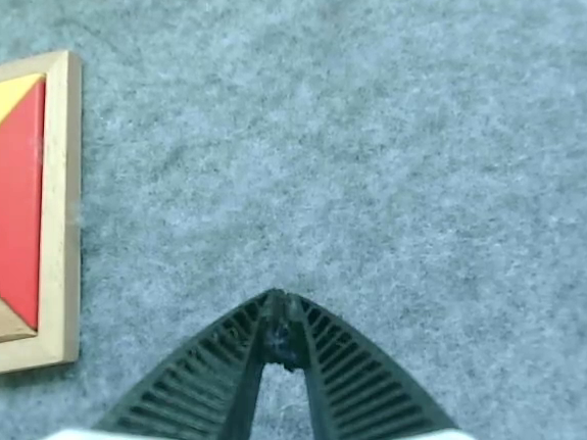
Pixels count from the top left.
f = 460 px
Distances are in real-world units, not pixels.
| Distance (pixel (522, 69), pixel (430, 349)) | 98 mm |
| pixel (376, 196) / pixel (19, 202) distance | 126 mm |
| est. distance pixel (408, 272) to pixel (394, 336) | 20 mm |
